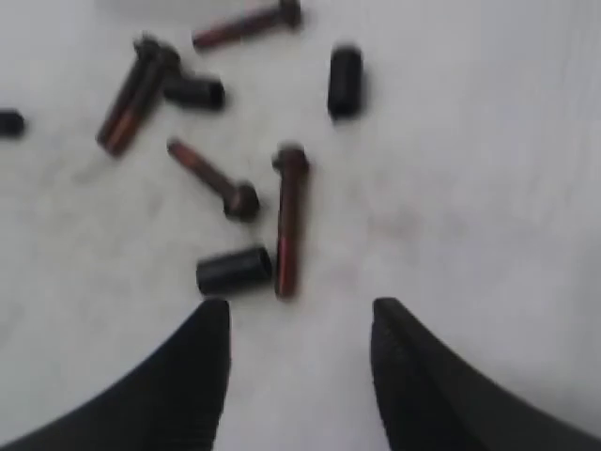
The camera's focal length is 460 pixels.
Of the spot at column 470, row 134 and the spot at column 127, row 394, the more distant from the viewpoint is the spot at column 470, row 134.
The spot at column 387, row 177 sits 238 millimeters from the camera.
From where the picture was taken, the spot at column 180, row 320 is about 236 millimeters away.
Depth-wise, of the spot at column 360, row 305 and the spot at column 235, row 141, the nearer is the spot at column 360, row 305.
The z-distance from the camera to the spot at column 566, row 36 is 241 millimeters.
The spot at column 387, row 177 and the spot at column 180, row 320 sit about 128 millimeters from each other.
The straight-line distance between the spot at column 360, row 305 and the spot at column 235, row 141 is 122 millimeters.
